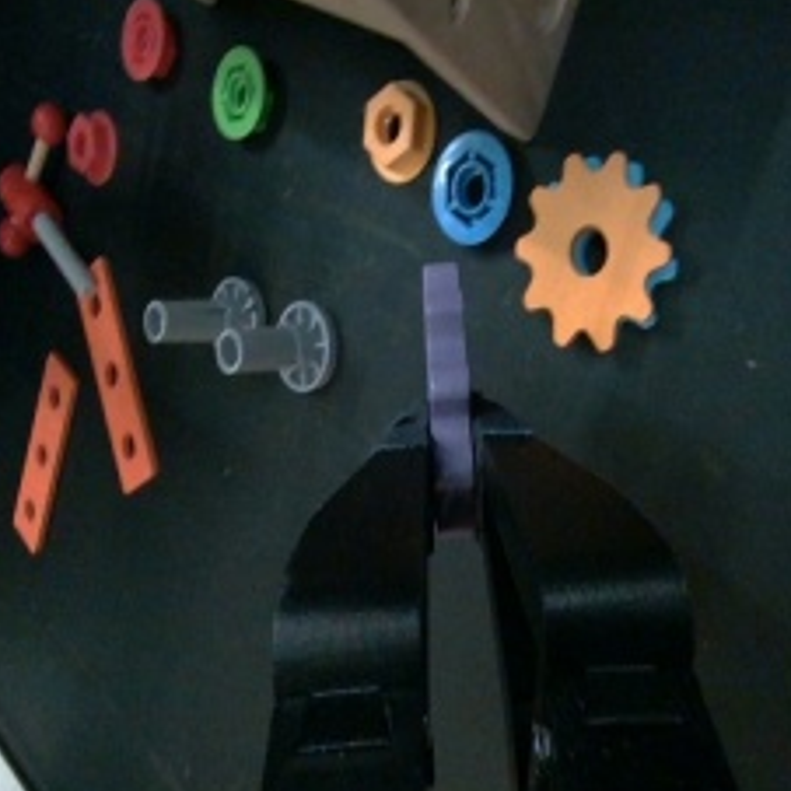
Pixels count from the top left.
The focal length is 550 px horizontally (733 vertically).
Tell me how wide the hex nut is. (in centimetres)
about 3.0 centimeters

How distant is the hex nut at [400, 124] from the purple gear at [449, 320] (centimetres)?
about 14.1 centimeters

